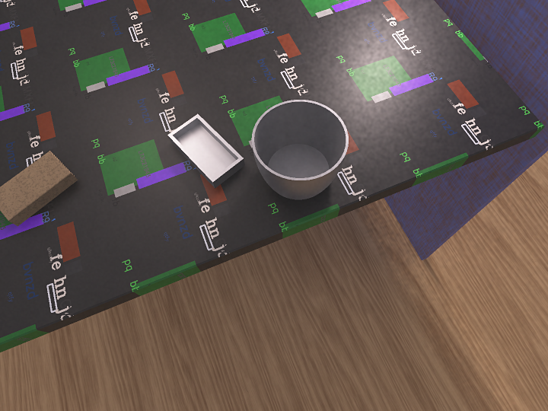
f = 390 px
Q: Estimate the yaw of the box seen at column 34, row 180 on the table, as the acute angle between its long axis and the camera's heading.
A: 48°
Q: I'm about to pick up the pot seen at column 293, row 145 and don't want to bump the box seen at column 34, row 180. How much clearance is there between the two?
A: 25.5 centimeters
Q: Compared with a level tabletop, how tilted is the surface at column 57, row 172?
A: 0°
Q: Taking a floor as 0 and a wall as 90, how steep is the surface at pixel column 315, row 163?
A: 0°
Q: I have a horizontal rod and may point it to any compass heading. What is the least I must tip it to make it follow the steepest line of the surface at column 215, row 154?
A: 0°
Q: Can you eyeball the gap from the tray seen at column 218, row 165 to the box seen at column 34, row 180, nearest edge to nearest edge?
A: 13.9 centimeters
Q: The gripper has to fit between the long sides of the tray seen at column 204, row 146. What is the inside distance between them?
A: 4.5 centimeters
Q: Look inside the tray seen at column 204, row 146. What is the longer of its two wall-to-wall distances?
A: 9.4 centimeters
